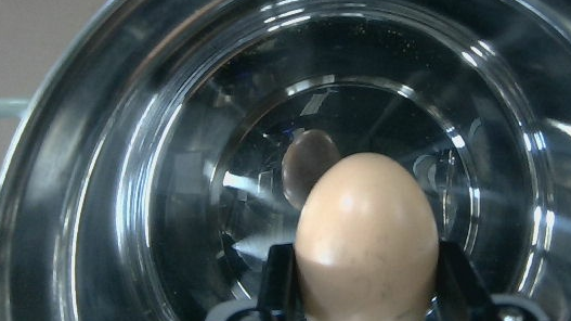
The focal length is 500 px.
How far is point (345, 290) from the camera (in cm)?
13.7
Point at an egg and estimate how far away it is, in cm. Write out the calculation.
Location: (366, 236)
Endpoints: (295, 252), (437, 252)
Size in pixels = 437 - 295 = 142 px
True size ≈ 4.1 cm
Depth = focal length * true size / size in pixels = 500 * 4.1 / 142 = 14.4 cm
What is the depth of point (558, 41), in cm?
18.2
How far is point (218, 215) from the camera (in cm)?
23.5
